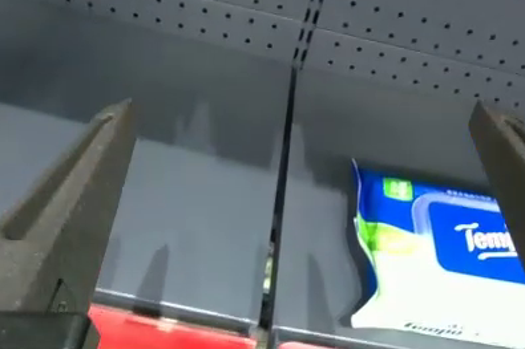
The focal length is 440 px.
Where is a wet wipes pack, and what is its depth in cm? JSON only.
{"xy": [449, 289], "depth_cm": 28.0}
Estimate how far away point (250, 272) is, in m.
0.305
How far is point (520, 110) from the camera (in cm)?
51.2
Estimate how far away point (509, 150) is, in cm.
10.5
